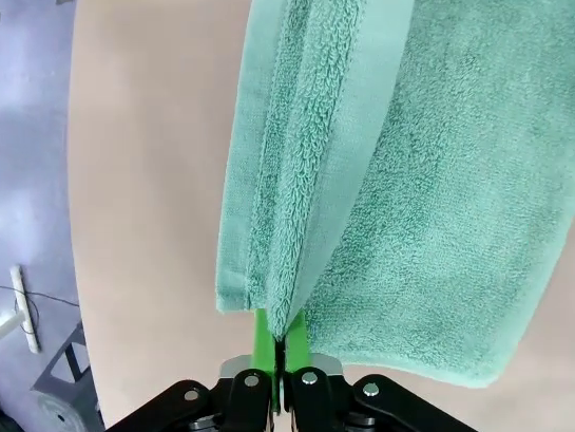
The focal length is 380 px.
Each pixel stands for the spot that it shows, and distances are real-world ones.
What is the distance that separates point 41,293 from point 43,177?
573 millimetres

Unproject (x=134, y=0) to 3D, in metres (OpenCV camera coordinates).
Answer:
(-0.078, -0.111, 0.164)

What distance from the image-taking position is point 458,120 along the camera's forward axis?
5.86 inches

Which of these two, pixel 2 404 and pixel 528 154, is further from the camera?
pixel 2 404

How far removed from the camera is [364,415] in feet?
0.306

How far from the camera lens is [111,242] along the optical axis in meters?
0.210

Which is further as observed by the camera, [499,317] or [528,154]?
[499,317]

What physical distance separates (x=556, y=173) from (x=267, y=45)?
0.142 meters

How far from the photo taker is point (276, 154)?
0.163 metres

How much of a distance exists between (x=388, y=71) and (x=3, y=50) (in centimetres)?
168.3

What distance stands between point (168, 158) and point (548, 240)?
19.3 cm

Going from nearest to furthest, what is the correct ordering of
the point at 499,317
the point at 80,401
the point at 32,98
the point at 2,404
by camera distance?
the point at 499,317 < the point at 80,401 < the point at 32,98 < the point at 2,404

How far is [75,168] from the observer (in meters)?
0.200

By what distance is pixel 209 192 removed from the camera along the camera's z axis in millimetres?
187

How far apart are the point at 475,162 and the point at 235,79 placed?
0.372ft

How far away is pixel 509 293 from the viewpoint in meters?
0.165

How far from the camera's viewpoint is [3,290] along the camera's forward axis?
155.9cm

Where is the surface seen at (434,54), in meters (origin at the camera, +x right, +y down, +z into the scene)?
(0.061, -0.067, 0.141)

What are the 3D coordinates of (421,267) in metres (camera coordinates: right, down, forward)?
(0.063, 0.024, 0.170)

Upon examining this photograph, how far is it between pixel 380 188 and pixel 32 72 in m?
1.514

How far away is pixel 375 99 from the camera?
0.466 feet

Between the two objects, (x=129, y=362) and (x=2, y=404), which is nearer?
(x=129, y=362)

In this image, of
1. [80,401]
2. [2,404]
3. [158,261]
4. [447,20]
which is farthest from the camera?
[2,404]
